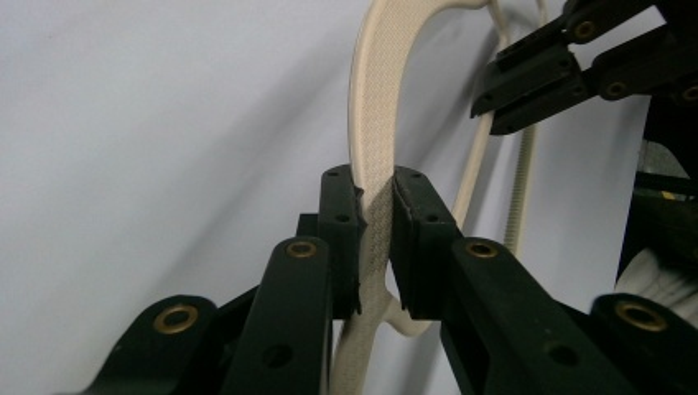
Which one is more distant from the lens: pixel (624,111) or pixel (466,377)? Pixel (624,111), I'd say.
What is the depth value of pixel (53,45)? I'd estimate 16 cm.
Please report the distance between the lens and pixel (178,137). 17 cm or so.
Of pixel (514,68) and pixel (262,114), which sits deeper in the scene? pixel (262,114)
Depth estimate for pixel (570,221), please. 22 cm from the camera.
I want to know how far pixel (178,137) is from pixel (466,377). Looks like 15 cm.
